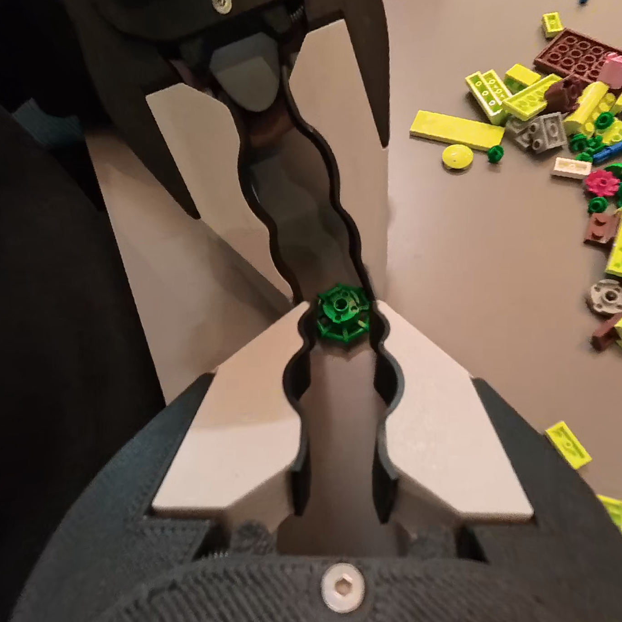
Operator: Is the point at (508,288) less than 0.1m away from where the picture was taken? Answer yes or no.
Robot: No.
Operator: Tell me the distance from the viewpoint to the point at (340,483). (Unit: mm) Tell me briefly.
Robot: The point at (340,483) is at a depth of 140mm.
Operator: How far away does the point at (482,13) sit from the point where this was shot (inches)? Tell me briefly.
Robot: From the viewpoint of this photo, the point at (482,13) is 9.3in away.
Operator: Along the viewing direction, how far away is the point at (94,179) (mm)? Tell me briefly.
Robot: Relative to the camera, the point at (94,179) sits at a depth of 256mm.
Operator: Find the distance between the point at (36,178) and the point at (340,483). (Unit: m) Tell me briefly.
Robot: The distance from the point at (36,178) to the point at (340,483) is 0.223m.
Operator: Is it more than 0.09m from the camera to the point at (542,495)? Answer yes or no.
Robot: No.
